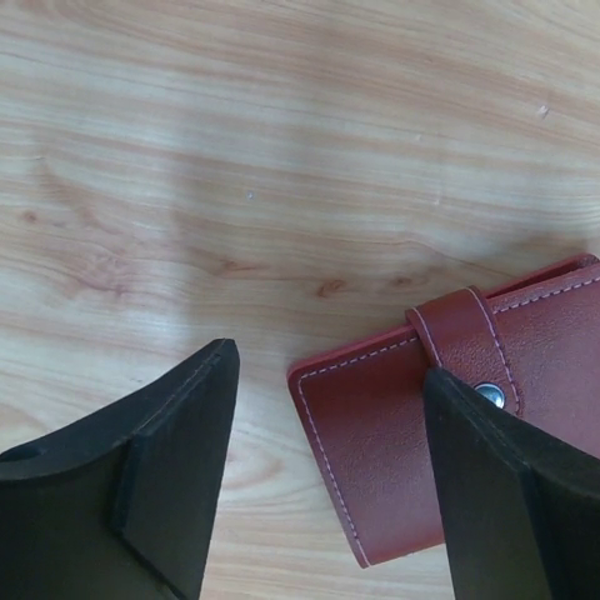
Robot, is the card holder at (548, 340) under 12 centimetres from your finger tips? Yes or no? Yes
